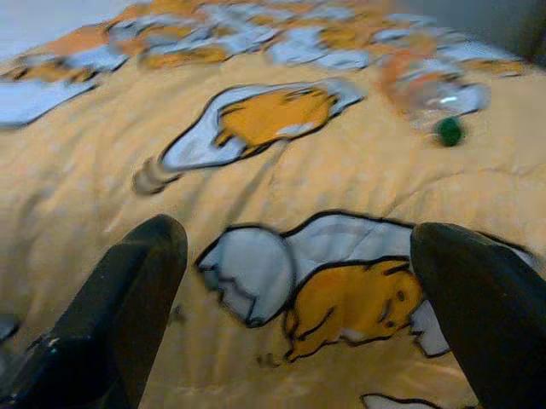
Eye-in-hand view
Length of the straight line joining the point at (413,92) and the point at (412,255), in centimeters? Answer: 34.5 cm
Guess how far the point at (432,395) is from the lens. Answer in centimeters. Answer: 31.1 cm
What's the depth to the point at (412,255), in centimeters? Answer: 10.5 cm
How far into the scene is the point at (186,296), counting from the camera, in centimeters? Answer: 28.9 cm
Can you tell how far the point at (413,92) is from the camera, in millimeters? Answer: 394 mm
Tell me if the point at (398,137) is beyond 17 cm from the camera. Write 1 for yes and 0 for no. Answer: 1
